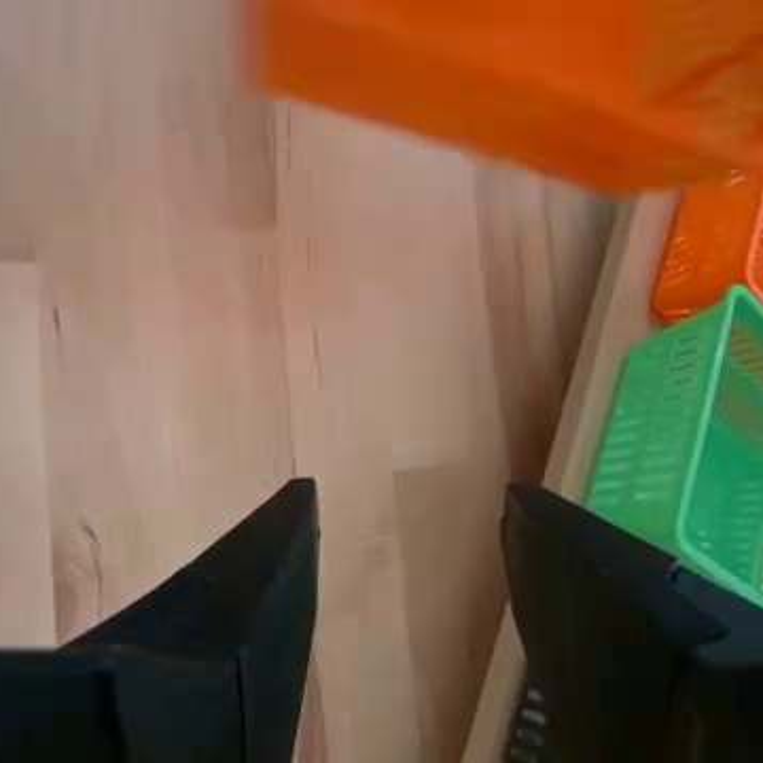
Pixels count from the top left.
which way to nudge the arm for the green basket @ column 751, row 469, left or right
right

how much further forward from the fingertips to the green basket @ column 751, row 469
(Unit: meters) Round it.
0.23

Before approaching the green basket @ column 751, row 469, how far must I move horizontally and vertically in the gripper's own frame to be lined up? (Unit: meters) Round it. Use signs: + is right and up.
(0.20, -0.11)

